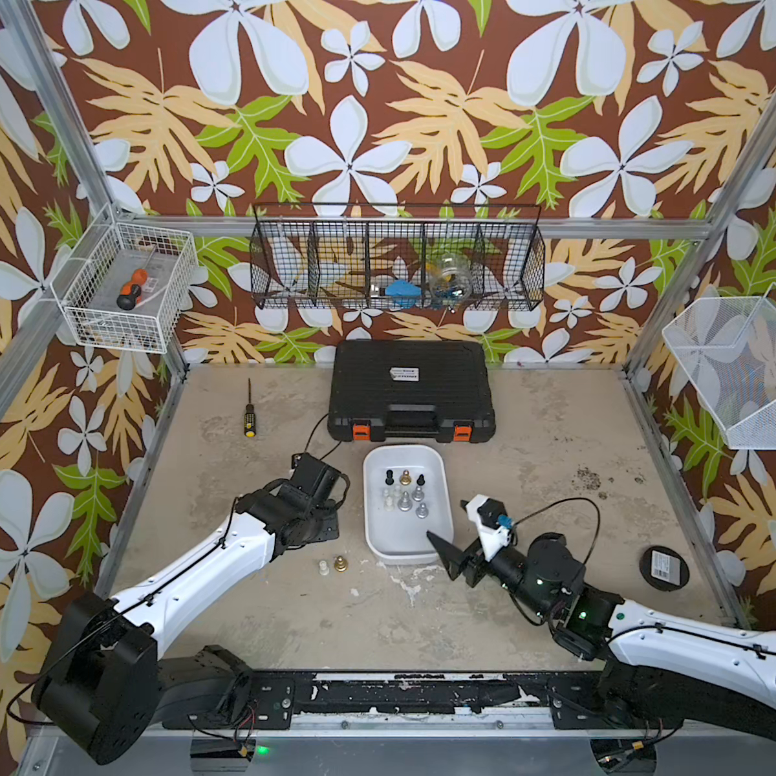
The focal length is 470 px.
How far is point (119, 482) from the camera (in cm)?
101.3
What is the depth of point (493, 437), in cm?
106.5
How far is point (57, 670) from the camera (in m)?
0.424
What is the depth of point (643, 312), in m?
1.137
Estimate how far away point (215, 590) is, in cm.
50.7
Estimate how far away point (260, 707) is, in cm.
74.9
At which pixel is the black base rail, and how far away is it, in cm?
(427, 700), 76.5 cm
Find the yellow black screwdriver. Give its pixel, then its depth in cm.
(249, 413), 111.2 cm
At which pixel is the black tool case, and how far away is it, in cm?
(403, 388), 110.7 cm
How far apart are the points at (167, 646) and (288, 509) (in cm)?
20.3
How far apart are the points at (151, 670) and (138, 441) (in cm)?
76.7
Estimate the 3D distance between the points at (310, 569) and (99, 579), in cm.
42.5
